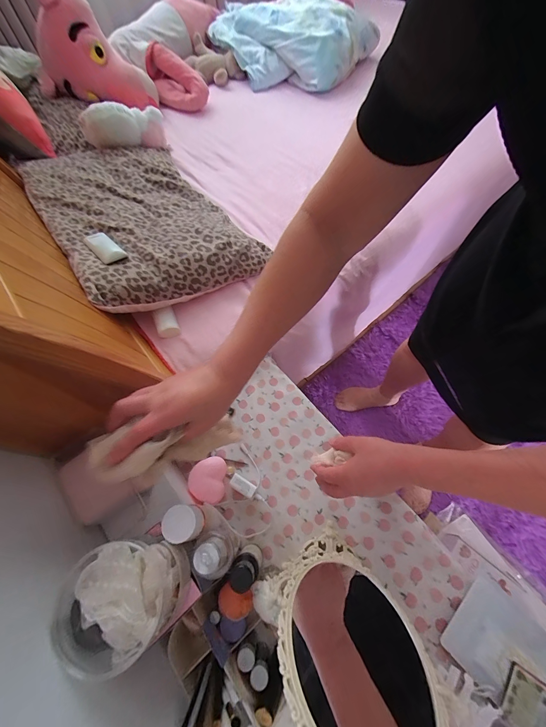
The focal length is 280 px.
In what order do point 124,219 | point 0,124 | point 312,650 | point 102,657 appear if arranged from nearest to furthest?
point 102,657 → point 312,650 → point 124,219 → point 0,124

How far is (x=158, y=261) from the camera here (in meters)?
0.560

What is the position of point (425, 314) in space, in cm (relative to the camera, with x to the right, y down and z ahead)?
(34.7, -11.0, 63.0)

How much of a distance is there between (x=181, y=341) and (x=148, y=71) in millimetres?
1111

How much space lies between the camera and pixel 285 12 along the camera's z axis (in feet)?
3.643

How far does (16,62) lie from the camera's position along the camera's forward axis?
0.893 m

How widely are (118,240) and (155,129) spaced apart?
0.561 metres

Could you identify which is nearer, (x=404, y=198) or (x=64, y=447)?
(x=404, y=198)

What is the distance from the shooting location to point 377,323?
48.15 inches

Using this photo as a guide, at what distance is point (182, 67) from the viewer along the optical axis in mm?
1042

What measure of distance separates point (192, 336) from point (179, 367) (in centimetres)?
7.5

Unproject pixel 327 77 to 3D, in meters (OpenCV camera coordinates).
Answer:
(0.212, -1.113, 1.080)

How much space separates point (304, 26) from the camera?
1.064 m

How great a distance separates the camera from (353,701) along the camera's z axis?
346 mm

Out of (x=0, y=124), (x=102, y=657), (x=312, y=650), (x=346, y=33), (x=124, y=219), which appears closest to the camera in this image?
(x=102, y=657)

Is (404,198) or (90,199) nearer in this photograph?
(404,198)

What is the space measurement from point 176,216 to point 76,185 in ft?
0.874

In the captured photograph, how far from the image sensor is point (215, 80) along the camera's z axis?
112.9cm

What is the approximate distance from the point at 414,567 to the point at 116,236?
0.834 m

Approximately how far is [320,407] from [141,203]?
84.5 cm

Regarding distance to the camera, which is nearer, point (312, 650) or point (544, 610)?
point (312, 650)

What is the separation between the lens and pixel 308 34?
3.466ft

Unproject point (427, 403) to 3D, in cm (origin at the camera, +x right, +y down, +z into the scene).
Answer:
(58.6, 15.2, 105.4)
